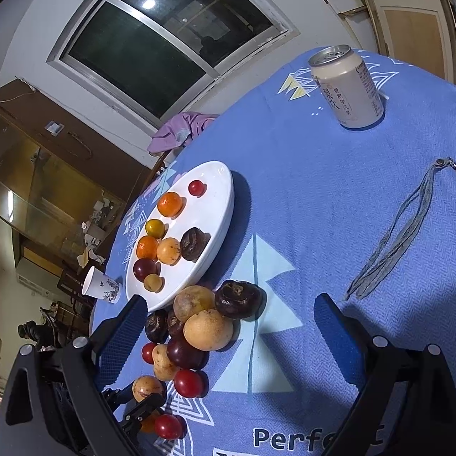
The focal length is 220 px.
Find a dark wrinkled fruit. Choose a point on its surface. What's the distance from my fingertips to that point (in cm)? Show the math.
Where the fingertips would meet: at (233, 296), depth ≈ 12.9 cm
Dark wrinkled fruit: at (239, 300), depth ≈ 17.9 cm
Ahead = object depth - fingertip depth = 17.9 - 12.9 = 5.0 cm
Right of the fingertips ≈ 0.5 cm
Down from the fingertips ≈ 1.8 cm
Total distance = √(ahead² + right² + down²) = √(5.0² + 0.5² + 1.8²) = 5.3 cm
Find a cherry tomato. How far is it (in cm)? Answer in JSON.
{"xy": [187, 382], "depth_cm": 17.2}
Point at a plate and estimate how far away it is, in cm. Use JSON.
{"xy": [209, 212], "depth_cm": 32.0}
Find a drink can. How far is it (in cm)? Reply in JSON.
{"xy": [340, 72], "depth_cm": 14.9}
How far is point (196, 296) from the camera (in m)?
0.20
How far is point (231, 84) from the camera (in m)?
1.08
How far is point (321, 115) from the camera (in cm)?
25.9
